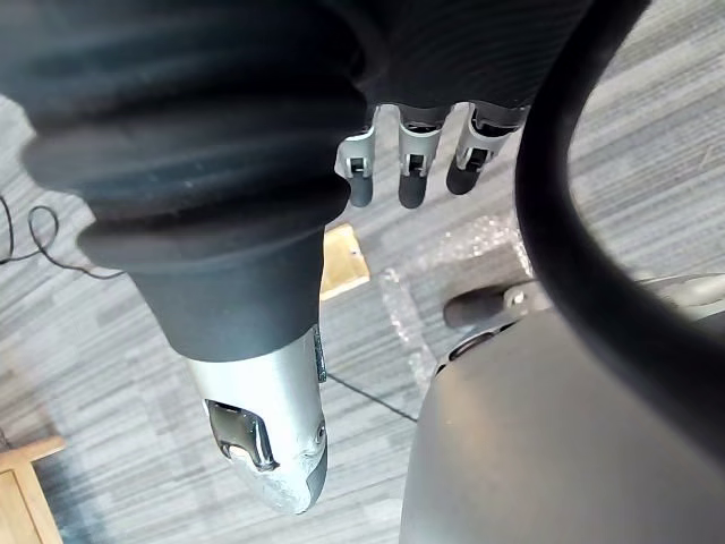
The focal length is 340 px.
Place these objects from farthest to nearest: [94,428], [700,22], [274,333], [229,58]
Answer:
1. [94,428]
2. [700,22]
3. [274,333]
4. [229,58]

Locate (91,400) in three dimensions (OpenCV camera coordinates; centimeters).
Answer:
(-66.1, 29.1, 85.9)

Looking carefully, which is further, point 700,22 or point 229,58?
point 700,22

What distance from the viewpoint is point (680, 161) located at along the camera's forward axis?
1.691ft

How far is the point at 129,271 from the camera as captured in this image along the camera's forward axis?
0.054 metres

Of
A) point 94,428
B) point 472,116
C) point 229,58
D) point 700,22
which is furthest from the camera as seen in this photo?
point 94,428

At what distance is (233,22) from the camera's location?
39mm

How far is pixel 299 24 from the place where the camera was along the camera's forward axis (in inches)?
1.74

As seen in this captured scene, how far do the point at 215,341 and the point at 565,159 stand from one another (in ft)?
0.238

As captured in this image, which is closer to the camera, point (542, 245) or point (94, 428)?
point (542, 245)

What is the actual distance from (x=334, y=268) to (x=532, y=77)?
585 mm

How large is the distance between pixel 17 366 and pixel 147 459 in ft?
1.701

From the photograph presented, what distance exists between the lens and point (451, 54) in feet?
0.222

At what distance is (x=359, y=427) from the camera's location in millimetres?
652

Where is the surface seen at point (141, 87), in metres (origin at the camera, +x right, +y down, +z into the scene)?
(-0.024, -0.023, 0.039)

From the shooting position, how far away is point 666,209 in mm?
520

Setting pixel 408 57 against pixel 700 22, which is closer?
pixel 408 57

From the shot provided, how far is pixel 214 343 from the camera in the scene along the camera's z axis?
0.207 ft

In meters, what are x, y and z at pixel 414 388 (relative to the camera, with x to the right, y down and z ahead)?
(0.109, 0.185, 0.615)

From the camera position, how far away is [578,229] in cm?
6.5

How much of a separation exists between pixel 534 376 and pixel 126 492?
1.037 m

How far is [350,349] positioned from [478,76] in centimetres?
60.1

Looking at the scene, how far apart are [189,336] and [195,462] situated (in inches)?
34.13
